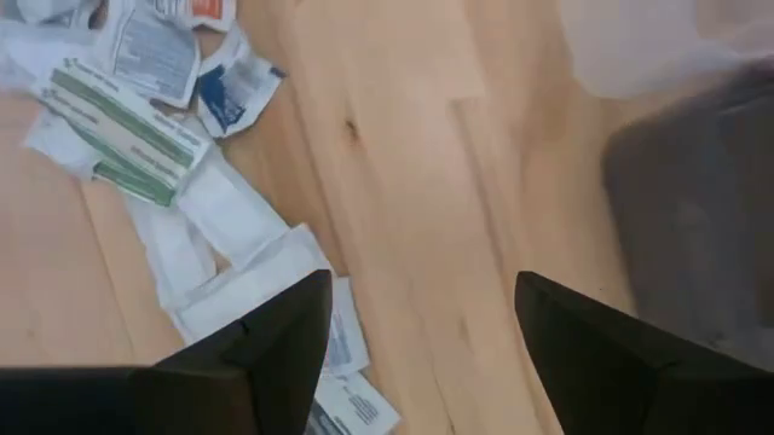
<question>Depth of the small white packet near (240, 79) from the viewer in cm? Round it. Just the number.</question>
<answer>20</answer>
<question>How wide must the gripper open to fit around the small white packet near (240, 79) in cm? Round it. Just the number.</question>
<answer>4</answer>
